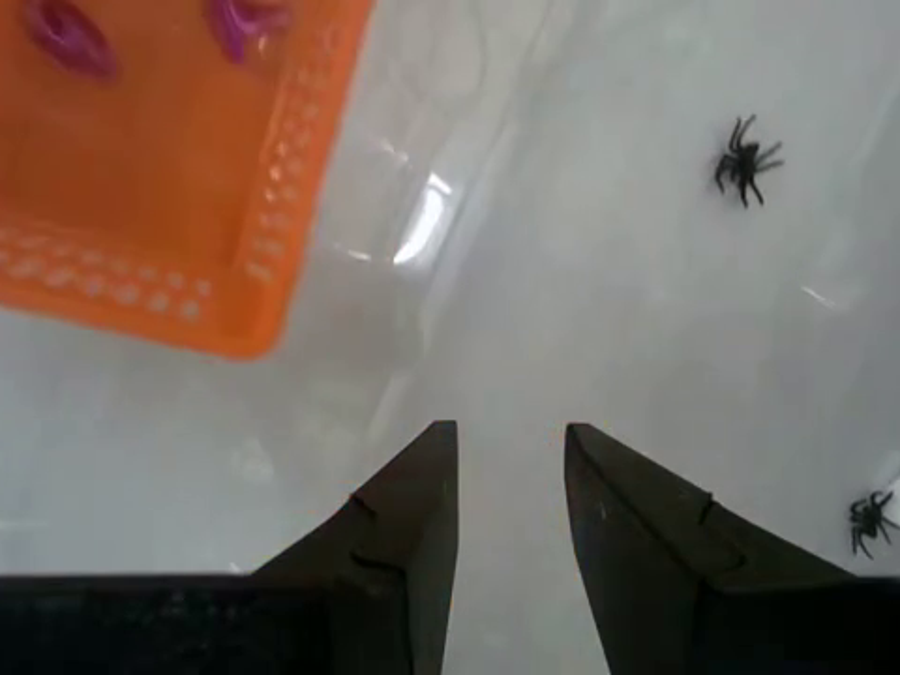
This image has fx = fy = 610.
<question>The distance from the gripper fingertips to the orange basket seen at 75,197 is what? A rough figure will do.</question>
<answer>15cm</answer>
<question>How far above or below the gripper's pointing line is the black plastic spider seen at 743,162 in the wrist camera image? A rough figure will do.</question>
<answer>up: 4cm</answer>
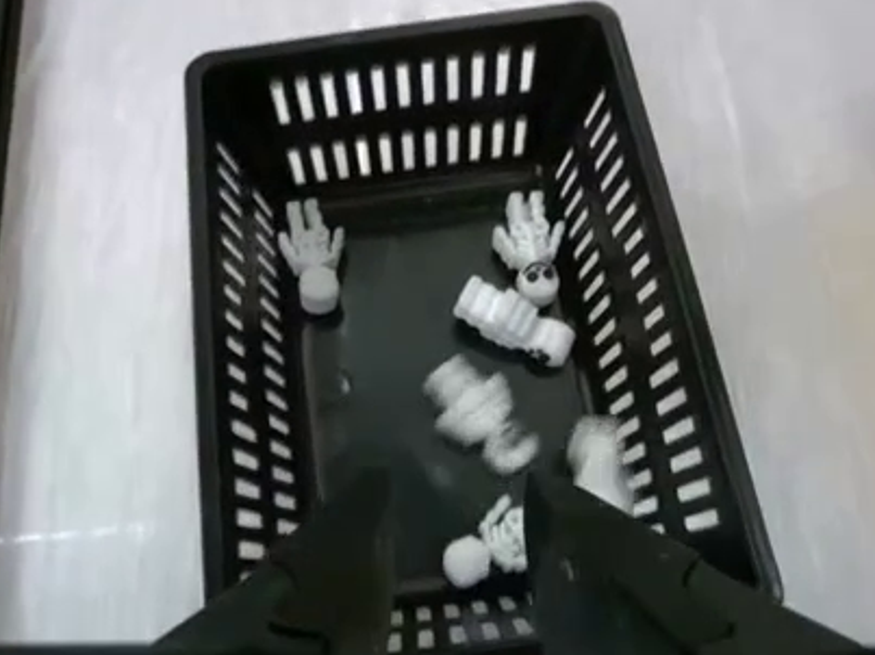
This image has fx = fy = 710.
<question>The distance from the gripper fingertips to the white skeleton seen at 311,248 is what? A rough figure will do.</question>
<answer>12cm</answer>
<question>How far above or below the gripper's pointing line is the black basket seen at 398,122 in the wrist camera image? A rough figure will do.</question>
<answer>up: 6cm</answer>
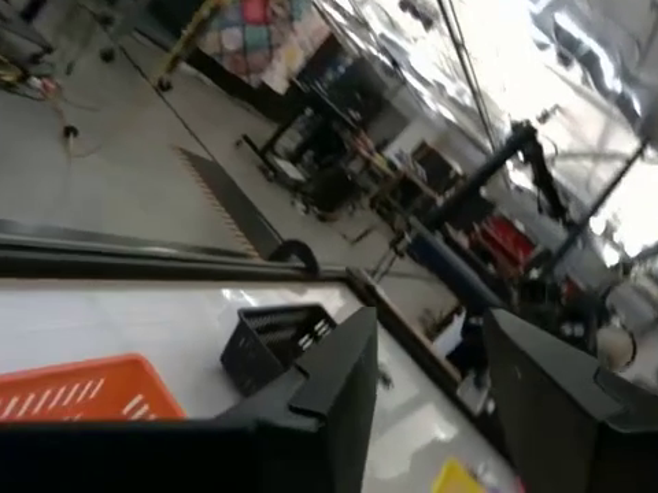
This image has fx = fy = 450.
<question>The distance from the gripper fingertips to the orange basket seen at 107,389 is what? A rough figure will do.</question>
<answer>21cm</answer>
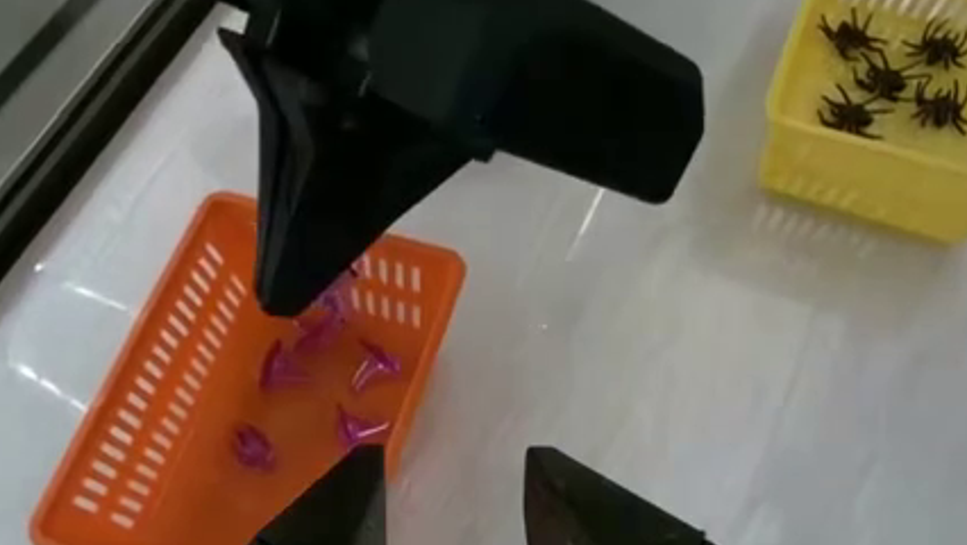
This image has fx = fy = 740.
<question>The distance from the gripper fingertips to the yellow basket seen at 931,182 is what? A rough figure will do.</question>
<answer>28cm</answer>
